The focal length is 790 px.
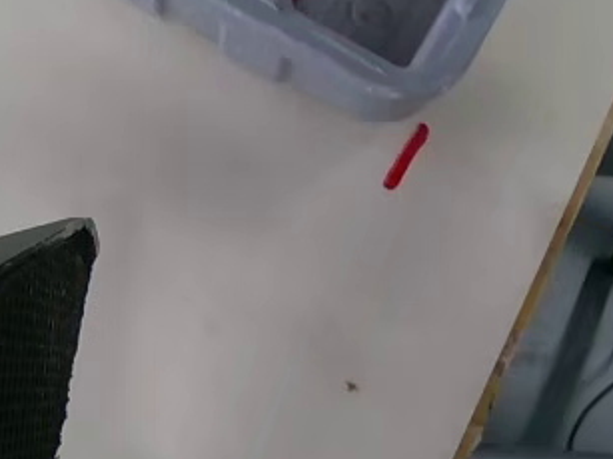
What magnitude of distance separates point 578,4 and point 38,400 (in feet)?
0.428

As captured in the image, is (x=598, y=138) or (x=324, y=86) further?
(x=598, y=138)

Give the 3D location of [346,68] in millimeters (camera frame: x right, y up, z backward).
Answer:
(6, 26, -127)

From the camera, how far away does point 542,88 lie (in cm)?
15.2

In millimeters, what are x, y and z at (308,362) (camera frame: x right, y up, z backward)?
(0, -21, -128)

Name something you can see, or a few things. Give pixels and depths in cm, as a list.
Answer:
- open grey tool case (232,24): 13.2 cm

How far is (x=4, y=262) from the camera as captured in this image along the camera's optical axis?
0.247ft

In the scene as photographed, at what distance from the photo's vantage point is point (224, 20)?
0.433ft

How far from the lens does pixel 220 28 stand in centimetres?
13.5

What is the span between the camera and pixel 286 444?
12.3 cm

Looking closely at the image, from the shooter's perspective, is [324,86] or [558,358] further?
[558,358]

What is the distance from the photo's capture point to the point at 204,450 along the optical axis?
0.396ft

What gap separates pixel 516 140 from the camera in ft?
0.485

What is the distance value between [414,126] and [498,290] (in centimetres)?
3.4

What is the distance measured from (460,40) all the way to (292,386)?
6.3 centimetres

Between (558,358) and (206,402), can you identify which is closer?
(206,402)

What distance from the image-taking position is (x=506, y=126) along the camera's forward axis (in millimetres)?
148

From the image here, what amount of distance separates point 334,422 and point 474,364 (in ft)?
0.087
